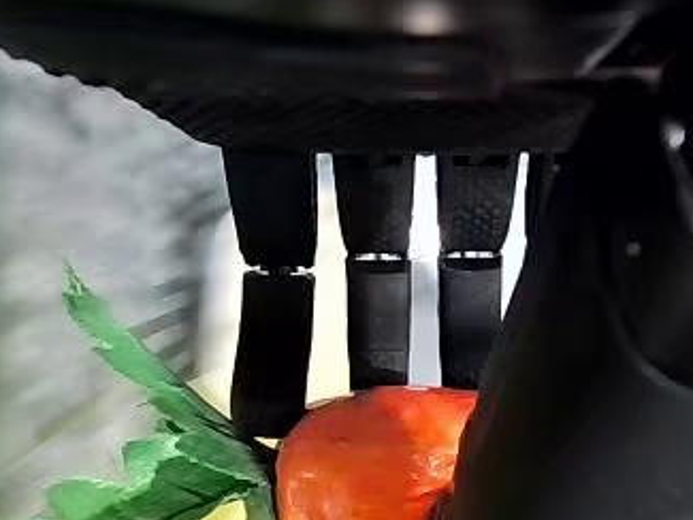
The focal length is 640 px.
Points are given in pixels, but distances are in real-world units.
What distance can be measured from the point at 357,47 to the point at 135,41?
0.020m

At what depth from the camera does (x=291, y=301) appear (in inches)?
5.93

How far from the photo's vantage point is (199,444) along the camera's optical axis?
0.135 meters

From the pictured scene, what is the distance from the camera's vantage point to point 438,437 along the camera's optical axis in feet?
0.412

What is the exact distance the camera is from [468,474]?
73 mm

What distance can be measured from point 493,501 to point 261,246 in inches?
3.65

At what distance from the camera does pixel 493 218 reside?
0.499 ft

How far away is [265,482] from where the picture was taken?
0.137m

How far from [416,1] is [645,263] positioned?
0.027 meters

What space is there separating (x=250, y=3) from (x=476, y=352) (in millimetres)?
128

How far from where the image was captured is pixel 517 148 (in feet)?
0.320

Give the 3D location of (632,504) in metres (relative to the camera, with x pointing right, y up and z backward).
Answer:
(0.027, -0.023, -0.056)

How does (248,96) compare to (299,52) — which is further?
(248,96)

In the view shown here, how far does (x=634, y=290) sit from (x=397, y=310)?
120mm

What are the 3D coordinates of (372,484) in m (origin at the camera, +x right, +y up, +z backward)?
(0.005, -0.043, -0.120)

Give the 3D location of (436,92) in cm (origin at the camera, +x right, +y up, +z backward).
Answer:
(0.9, 1.6, -6.3)

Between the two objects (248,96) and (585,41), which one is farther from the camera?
(248,96)

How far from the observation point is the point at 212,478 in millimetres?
130

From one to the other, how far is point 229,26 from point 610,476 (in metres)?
0.051

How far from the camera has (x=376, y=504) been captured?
4.67 inches
